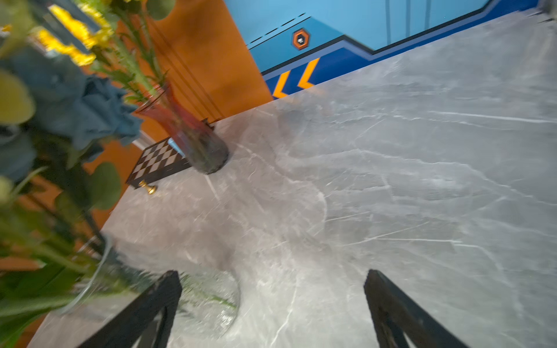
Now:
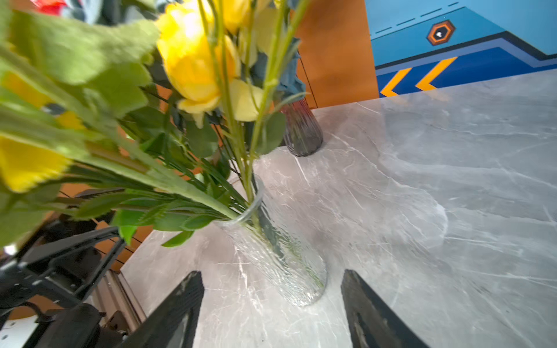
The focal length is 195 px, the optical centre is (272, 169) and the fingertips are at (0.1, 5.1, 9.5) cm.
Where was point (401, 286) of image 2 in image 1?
[298, 279]
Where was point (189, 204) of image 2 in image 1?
out of view
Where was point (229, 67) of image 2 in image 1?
out of view
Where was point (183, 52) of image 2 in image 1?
out of view
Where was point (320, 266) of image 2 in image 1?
[231, 287]
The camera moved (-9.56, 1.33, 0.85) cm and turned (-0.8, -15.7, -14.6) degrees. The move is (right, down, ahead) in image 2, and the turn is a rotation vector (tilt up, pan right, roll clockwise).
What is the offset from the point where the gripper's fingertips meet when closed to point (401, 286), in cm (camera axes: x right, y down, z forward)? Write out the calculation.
Match in image 1: (298, 279)
Lens distortion: small
Corrected for the turn = (298, 279) rotated by (0.8, 15.7, 14.6) degrees = (324, 292)
Disparity in x = 324 − 401 = -77 px
Pixels from centre = 324 − 272 = 52 px
Depth = (focal length × move right − pixels from centre × move ahead) ÷ disparity = (195 × (-9.56) − 52 × 0.85) ÷ (-77) = (-1864.2 − 44.2) ÷ (-77) = -1908.4 ÷ (-77) = 24.8 cm
Right of the camera ≈ 16.5 cm
Down from the camera ≈ 13.8 cm
From the fingertips = (right, down, depth) − fingertips = (16.5, 13.8, 24.8) − (0.1, 5.1, 9.5) = (16.4, 8.7, 15.3) cm
Between the fingers? no
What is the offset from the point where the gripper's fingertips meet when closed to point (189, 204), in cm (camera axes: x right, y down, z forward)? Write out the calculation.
Match in image 1: out of view, so can't triangulate
Depth ≈ 15.3 cm
Right of the camera ≈ -6.5 cm
Down from the camera ≈ 2.5 cm
From the fingertips = (right, down, depth) − fingertips = (-6.5, 2.5, 15.3) − (0.1, 5.1, 9.5) = (-6.6, -2.6, 5.8) cm
Between the fingers? no
